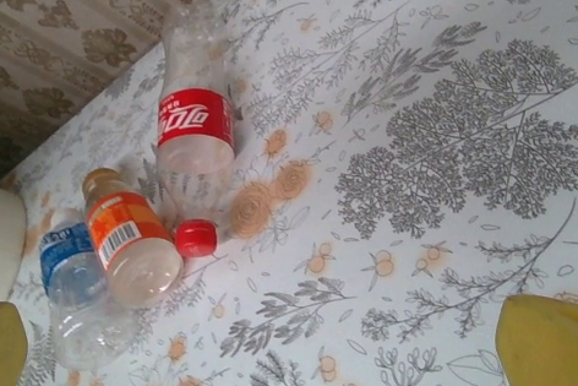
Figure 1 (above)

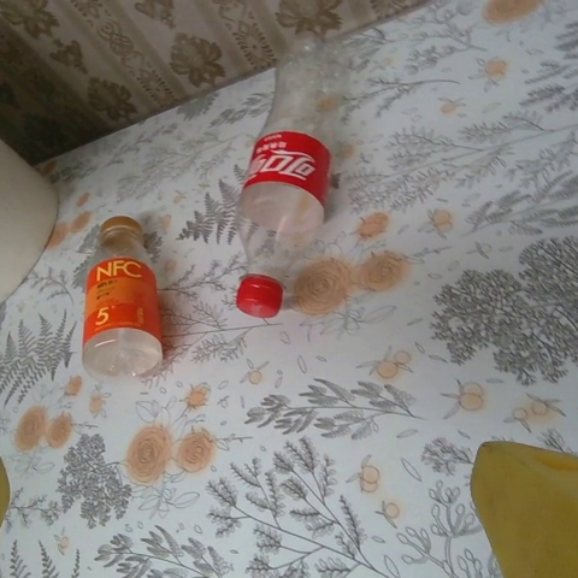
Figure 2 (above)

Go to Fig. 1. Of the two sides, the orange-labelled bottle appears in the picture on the left.
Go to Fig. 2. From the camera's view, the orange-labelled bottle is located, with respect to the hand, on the left.
